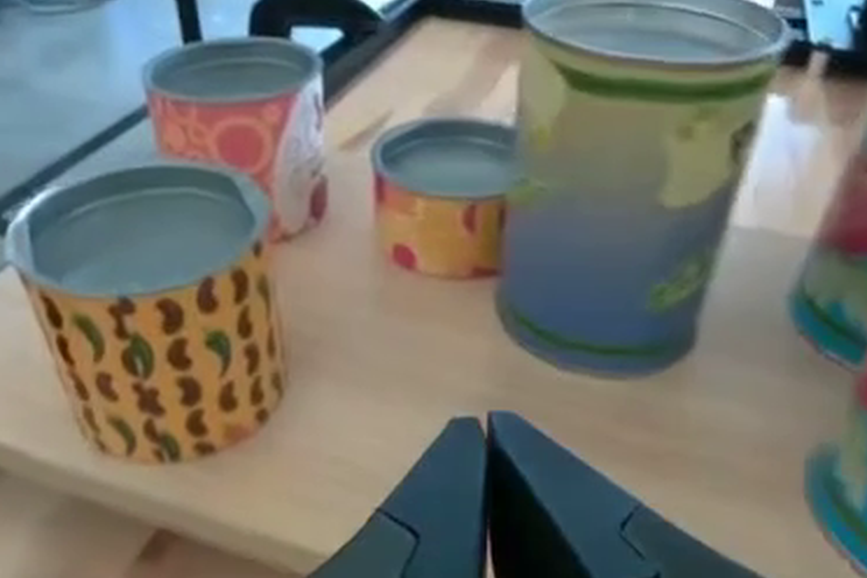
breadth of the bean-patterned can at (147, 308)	5.8 centimetres
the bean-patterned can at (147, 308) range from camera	17.8 centimetres
